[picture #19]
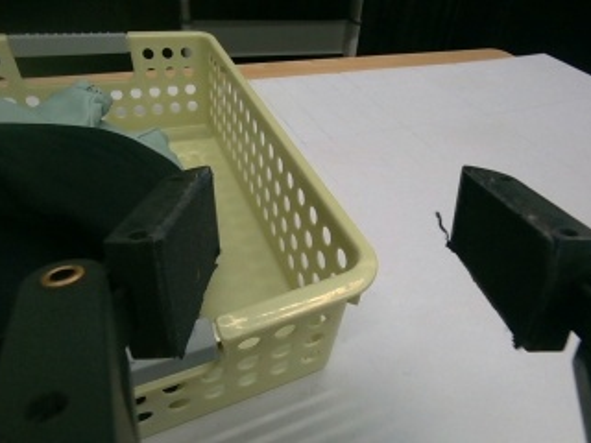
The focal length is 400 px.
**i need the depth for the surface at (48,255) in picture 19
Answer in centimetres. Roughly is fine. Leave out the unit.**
16

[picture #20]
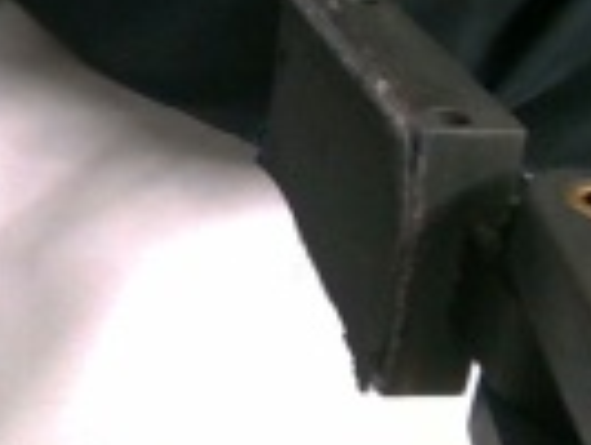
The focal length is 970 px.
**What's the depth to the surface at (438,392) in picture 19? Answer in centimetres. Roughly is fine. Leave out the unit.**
21

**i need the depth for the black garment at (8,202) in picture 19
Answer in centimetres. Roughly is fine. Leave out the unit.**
15

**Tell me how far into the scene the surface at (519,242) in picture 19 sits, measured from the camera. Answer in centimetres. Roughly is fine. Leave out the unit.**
8

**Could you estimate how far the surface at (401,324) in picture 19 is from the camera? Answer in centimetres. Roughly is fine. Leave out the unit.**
24

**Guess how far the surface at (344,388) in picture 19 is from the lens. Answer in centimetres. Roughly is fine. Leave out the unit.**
20

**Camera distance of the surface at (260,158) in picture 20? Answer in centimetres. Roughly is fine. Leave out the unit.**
13

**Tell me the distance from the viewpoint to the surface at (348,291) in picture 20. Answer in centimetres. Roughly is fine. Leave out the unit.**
10

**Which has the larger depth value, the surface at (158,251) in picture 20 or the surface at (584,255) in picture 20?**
surface at (158,251) in picture 20

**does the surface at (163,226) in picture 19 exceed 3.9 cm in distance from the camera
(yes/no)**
yes

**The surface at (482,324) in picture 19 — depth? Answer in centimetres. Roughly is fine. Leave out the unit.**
24

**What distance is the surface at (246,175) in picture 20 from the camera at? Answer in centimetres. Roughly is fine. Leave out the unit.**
14

